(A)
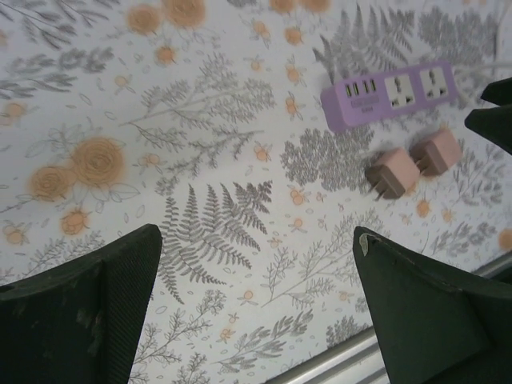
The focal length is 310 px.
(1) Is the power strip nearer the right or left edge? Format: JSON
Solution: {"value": "right"}
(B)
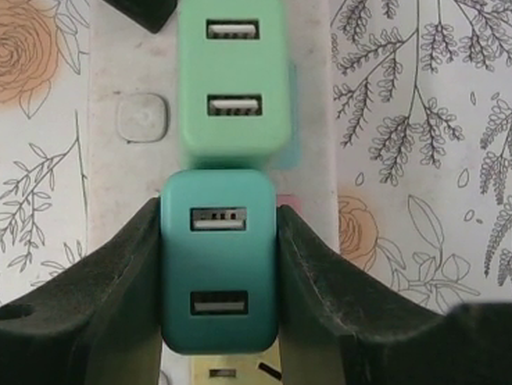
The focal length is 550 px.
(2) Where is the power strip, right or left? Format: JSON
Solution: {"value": "left"}
